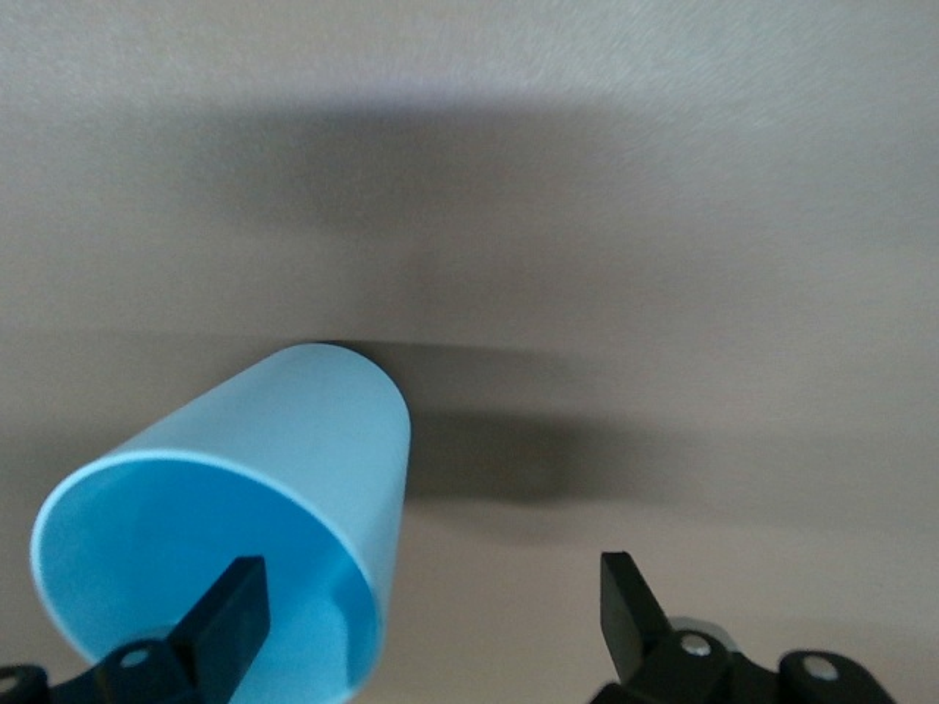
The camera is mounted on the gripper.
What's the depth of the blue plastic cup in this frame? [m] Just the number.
0.124

